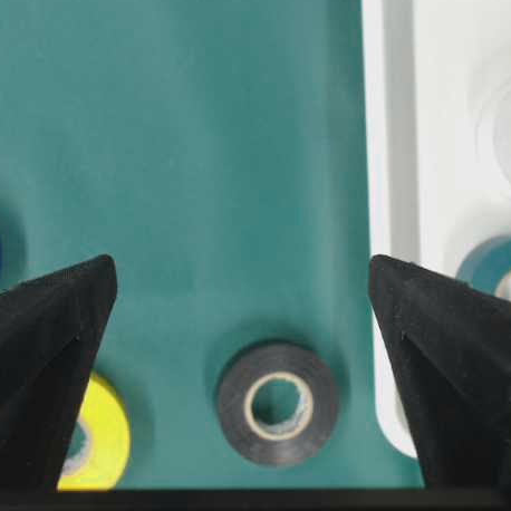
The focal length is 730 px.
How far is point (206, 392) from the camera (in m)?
0.395
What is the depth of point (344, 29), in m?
0.395
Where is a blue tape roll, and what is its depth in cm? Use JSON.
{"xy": [502, 257], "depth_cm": 39.9}
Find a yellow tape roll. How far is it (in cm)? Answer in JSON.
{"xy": [96, 466], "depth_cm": 37.0}
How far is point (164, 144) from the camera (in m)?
0.384
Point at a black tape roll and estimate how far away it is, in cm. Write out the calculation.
Pixel: (287, 443)
Opposite edges: (278, 343), (278, 465)
Size in pixels = 465 - 343 = 122 px
Physical size ≈ 6.6 cm
Depth = focal length × physical size / size in pixels = 730 × 6.6 / 122 = 39.5 cm
